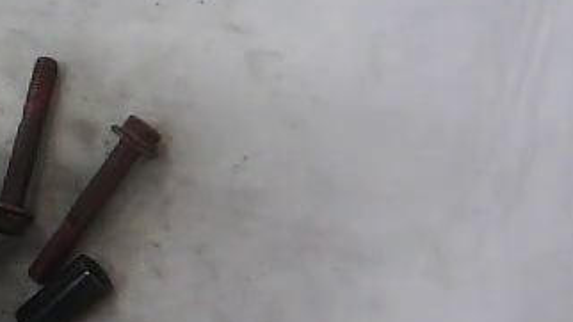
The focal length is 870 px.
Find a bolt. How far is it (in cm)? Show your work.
Pixel: (141, 139)
Endpoints: (41, 251), (148, 124)
Span in pixels = √((148 - 41)² + (251 - 124)²) = 166 px
Physical span ≈ 6.5 cm
Depth = focal length × physical span / span in pixels = 870 × 6.5 / 166 = 34.1 cm
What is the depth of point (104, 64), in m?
0.36
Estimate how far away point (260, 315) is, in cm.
30.9
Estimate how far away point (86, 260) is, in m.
0.33
